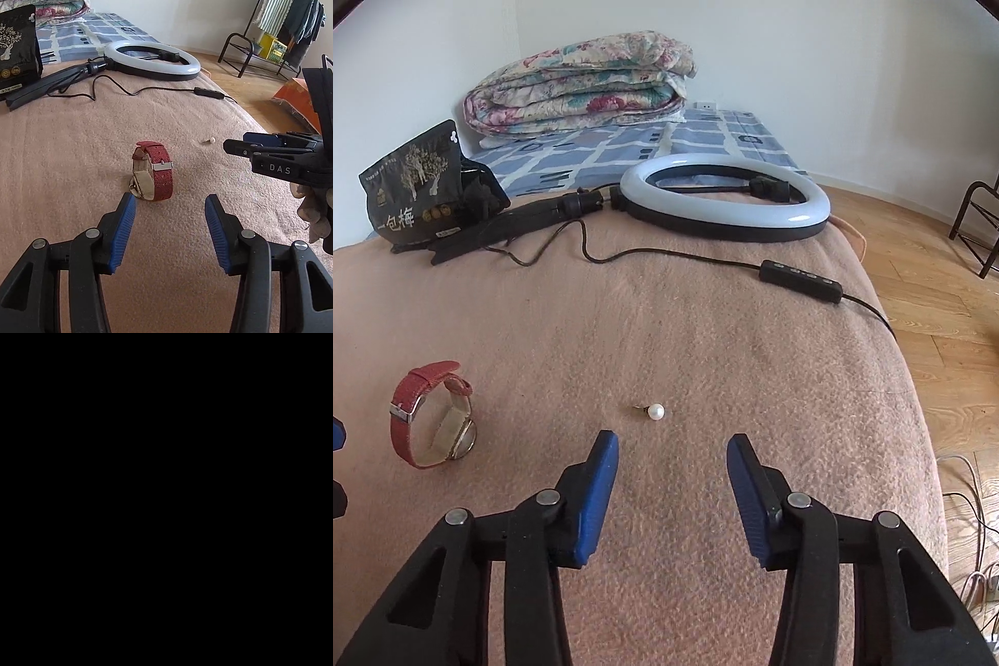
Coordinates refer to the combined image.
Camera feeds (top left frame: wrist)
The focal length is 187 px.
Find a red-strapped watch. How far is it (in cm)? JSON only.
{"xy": [154, 172], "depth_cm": 15.1}
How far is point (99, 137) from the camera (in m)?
0.225
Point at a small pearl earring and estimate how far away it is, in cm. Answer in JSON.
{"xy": [208, 140], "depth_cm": 27.4}
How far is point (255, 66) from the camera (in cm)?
206.4
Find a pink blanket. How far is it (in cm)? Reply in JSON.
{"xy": [48, 172], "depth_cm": 17.1}
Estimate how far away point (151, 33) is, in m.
1.407
